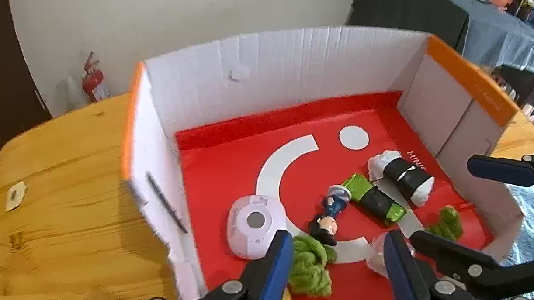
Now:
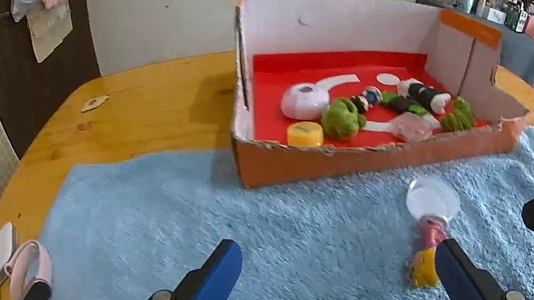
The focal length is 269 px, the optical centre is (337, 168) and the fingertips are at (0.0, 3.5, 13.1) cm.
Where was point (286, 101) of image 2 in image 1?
[233, 241]
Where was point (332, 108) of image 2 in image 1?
[296, 260]
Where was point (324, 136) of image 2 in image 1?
[291, 298]
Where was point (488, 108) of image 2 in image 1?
[476, 190]
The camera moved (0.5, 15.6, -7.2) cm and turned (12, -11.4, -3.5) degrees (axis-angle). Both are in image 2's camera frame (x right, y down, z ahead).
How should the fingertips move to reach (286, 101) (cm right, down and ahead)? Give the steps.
Same point in image 1: (233, 241)
Lens distortion: small
Without the rotation = (233, 241) rotated by (-12, 11.4, 3.5) degrees = (279, 295)
Shift in y = 295 - 101 = 194 px
Pixels from centre = 295 - 168 = 127 px
Depth = (focal length · move down - pixels from centre · move ahead) / shift = (269 · 15.6 - 127 · (-7.2)) / 194 = (4196.4 - (-914.4)) / 194 = 5110.8 / 194 = 26.3 cm
Right of the camera ≈ -5.3 cm
Down from the camera ≈ -6.8 cm
From the fingertips = (right, down, depth) - fingertips = (-5.3, -6.8, 26.3) - (0.0, 3.5, 13.1) = (-5.3, -10.3, 13.2) cm
Would closing now pinch that exact spot? no
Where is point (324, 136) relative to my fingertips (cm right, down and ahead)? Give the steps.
Same point in image 1: (291, 298)
Lens distortion: large, but it has little effect on this depth
Without the rotation = (291, 298) rotated by (-12, 11.4, 3.5) degrees = (332, 371)
Shift in y = 371 - 136 = 235 px
Pixels from centre = 371 - 168 = 203 px
Depth = (focal length · move down - pixels from centre · move ahead) / shift = (269 · 15.6 - 203 · (-7.2)) / 235 = (4196.4 - (-1461.6)) / 235 = 5658 / 235 = 24.1 cm
Right of the camera = (x - centre x) · depth / focal length = (324 - 337) · 24.1 / 269 = -1.2 cm
Down from the camera = (y - centre y) · depth / focal length = (136 - 168) · 24.1 / 269 = -2.9 cm
From the fingertips = (right, down, depth) - fingertips = (-1.2, -2.9, 24.1) - (0.0, 3.5, 13.1) = (-1.2, -6.4, 11.0) cm
Would closing now pinch that exact spot? no
